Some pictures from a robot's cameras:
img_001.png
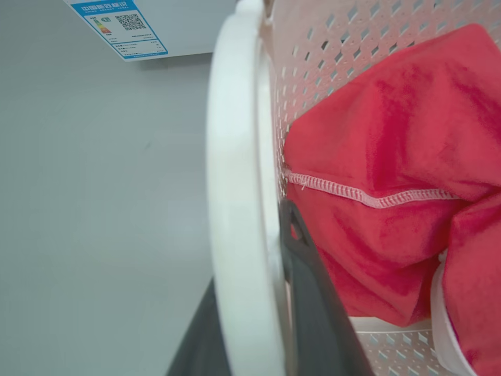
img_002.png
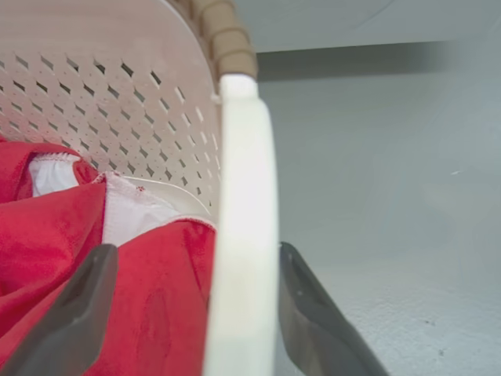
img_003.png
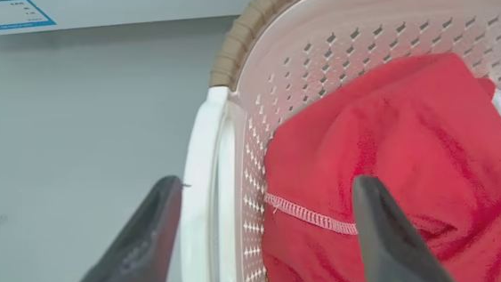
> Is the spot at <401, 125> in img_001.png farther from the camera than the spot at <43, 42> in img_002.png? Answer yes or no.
no
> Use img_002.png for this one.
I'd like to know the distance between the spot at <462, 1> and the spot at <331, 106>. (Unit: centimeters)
10.1 cm
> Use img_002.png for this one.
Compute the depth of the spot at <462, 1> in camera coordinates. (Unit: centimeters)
24.5 cm
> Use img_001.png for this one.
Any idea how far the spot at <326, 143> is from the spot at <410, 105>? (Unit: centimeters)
4.9 cm
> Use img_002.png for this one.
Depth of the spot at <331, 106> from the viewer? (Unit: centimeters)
31.5 cm
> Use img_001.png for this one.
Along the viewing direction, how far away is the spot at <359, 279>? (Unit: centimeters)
14.7 cm
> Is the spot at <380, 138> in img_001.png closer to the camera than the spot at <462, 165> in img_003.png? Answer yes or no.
yes
